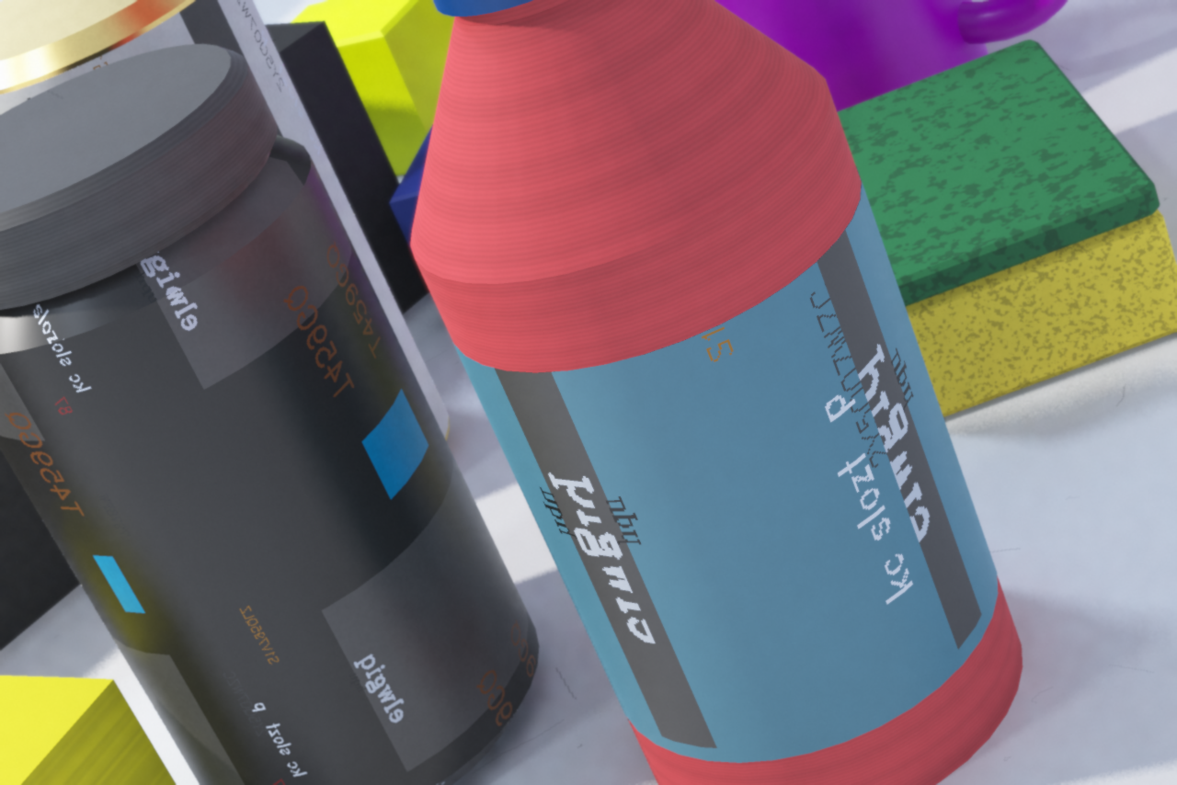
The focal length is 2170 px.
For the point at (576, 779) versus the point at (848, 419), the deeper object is the point at (576, 779).
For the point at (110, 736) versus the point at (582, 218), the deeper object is the point at (110, 736).
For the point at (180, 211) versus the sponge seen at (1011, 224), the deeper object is the sponge seen at (1011, 224).
